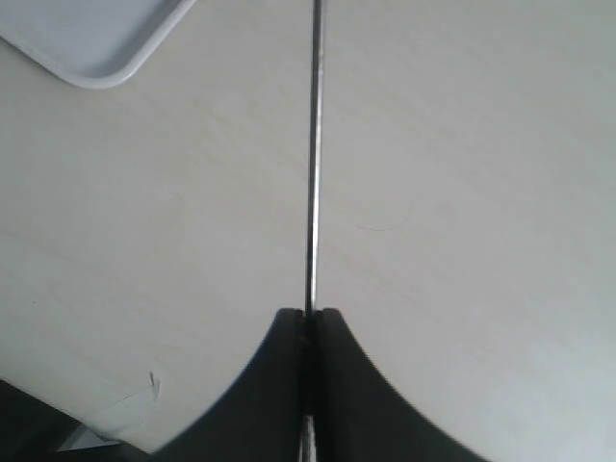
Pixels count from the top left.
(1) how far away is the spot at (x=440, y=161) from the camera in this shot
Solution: 13.9in or so.
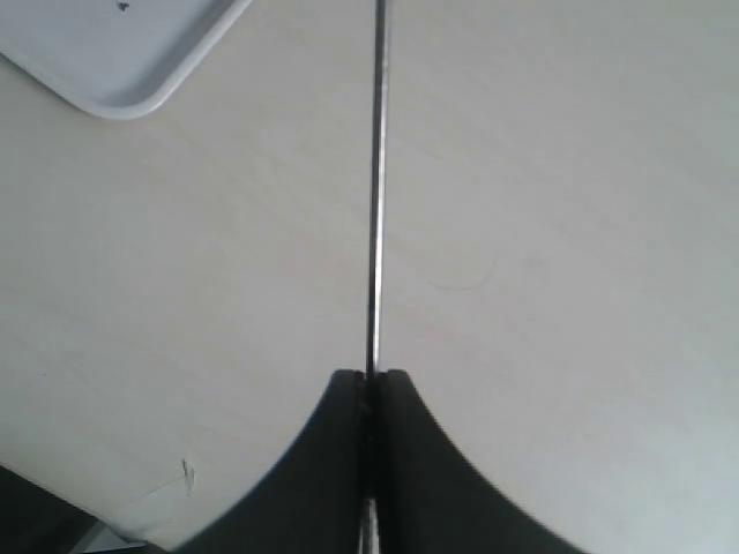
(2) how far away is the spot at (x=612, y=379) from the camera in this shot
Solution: 13.9in or so.
